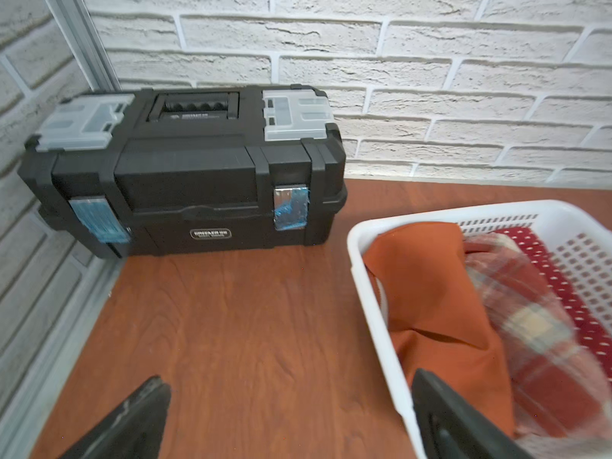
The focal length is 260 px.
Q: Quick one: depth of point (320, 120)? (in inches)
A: 14.5
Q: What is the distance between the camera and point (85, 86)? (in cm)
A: 42.5
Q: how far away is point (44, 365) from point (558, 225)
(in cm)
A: 79.8
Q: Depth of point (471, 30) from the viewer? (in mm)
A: 432
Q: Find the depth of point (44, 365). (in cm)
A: 35.0
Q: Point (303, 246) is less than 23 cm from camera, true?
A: no
